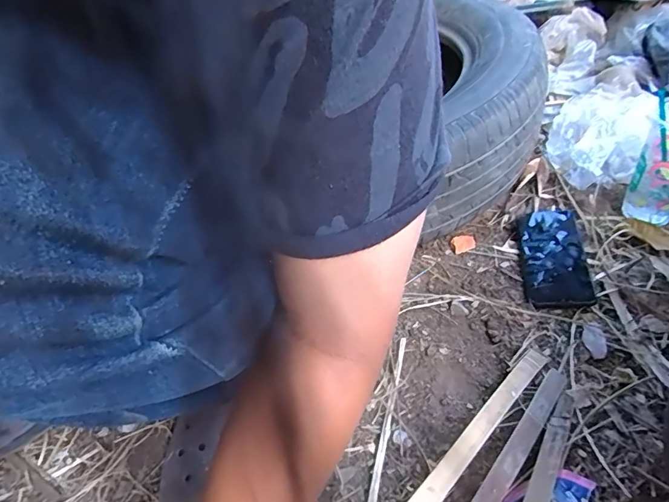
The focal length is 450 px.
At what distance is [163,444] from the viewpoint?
48.6 centimetres

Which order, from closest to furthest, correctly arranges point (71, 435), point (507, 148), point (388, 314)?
point (388, 314) < point (71, 435) < point (507, 148)

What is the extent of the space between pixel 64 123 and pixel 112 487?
0.441 metres

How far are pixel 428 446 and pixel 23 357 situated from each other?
0.388 meters

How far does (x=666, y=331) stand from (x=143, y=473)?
0.575m

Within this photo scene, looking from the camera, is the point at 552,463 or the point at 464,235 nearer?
the point at 552,463

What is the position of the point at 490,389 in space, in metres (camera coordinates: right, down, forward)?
(0.165, 0.147, 0.480)

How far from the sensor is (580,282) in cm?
55.1

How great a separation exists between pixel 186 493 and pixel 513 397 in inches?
12.55

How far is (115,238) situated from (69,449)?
471 millimetres

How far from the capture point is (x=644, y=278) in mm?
549

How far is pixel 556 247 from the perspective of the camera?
23.58 inches

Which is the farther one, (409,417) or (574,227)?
(574,227)

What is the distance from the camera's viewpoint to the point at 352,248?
187 millimetres

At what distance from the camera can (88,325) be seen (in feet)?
0.448

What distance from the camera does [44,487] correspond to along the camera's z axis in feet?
1.493

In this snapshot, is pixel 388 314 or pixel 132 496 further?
pixel 132 496

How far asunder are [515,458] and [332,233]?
0.326 m

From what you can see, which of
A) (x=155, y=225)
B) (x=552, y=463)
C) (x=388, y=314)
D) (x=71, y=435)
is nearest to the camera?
(x=155, y=225)

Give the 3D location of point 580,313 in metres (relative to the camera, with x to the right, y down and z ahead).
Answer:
(0.293, 0.074, 0.538)

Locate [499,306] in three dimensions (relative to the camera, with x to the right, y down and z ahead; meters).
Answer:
(0.203, 0.069, 0.555)

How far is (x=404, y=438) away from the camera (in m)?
0.445

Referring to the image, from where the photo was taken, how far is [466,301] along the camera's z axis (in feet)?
1.855
